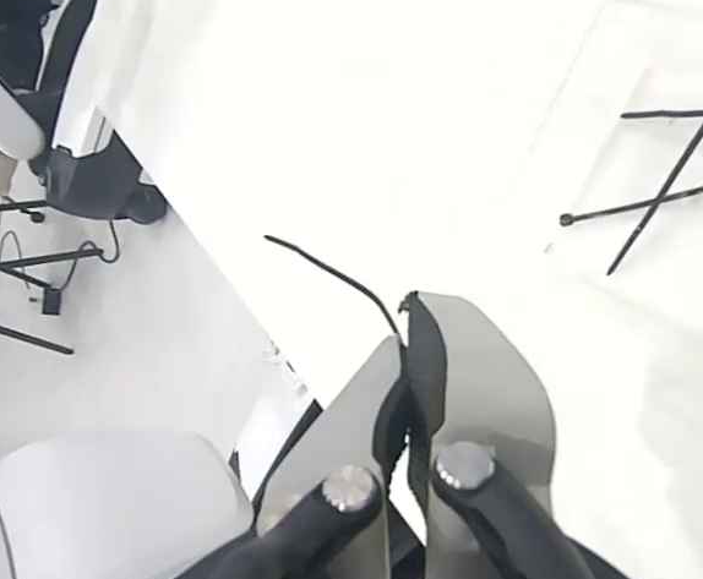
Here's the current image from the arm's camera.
distance camera the surface at (368, 18)
A) 35 cm
B) 51 cm
Answer:
A
Out of the surface at (75, 283) and the surface at (276, 131), which one is the farther away?
A) the surface at (276, 131)
B) the surface at (75, 283)
Answer:
B
dist the surface at (466, 470) to the surface at (517, 265)?
A) 17 cm
B) 8 cm
Answer:
A
checking depth order, the surface at (507, 426) or the surface at (517, 265) nearer the camera?
A) the surface at (507, 426)
B) the surface at (517, 265)
Answer:
A
Compare the depth of the surface at (109, 553) and the surface at (466, 470). Which is farther?
A) the surface at (466, 470)
B) the surface at (109, 553)
Answer:
B
Measure the straight-line distance from the surface at (507, 426) to the surface at (276, 131).
A) 76 cm
B) 37 cm
Answer:
B
